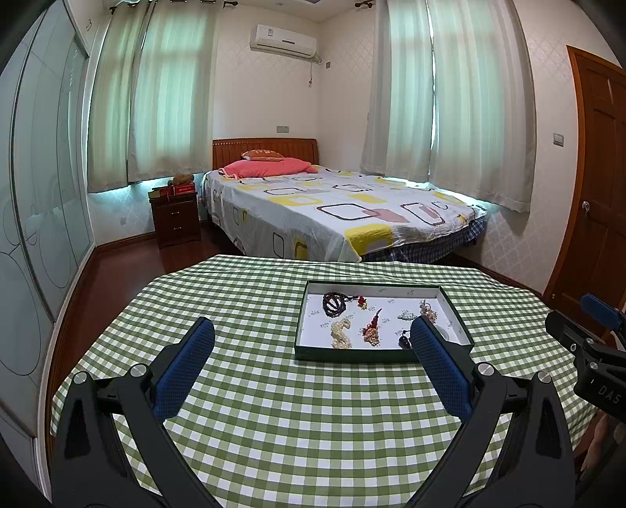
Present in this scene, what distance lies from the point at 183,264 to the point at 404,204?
1642 millimetres

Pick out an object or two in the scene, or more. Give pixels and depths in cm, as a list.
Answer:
- dark green tray (376, 356): 36.3 cm
- dark nightstand (174, 219): 193.8 cm
- bed (333, 211): 97.6 cm

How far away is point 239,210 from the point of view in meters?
1.432

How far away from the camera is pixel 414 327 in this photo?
0.111m

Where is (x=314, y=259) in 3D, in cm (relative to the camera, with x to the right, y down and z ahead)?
(0.2, 2.6, 88.8)

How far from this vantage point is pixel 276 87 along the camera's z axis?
2401mm

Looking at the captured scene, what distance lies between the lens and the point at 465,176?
4.948ft

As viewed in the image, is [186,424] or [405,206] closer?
[186,424]

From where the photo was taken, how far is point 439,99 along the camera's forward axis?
1480mm

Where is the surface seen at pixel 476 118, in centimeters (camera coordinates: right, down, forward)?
(120.5, -98.8, 127.8)

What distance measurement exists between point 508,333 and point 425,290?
249mm

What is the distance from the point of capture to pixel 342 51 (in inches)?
85.48

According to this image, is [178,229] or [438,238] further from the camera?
[178,229]

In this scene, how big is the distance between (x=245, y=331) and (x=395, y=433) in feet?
1.064

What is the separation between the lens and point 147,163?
179.5 centimetres

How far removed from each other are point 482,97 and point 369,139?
124.5 cm

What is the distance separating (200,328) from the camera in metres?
0.098

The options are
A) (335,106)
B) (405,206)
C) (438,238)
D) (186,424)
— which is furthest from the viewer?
(335,106)
